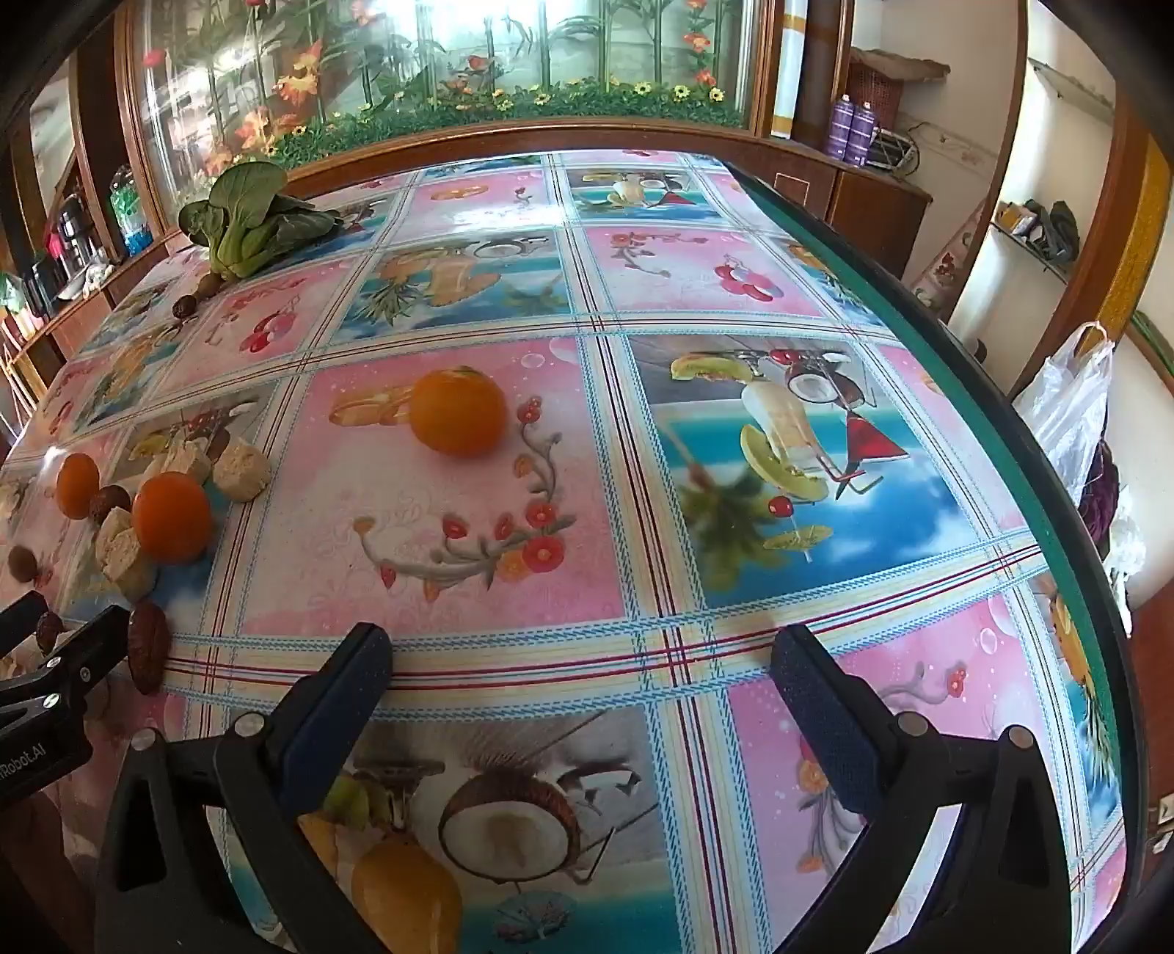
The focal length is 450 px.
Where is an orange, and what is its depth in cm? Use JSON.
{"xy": [458, 405], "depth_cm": 12.5}
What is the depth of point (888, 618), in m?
0.109
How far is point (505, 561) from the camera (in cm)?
12.2
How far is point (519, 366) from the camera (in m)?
0.171
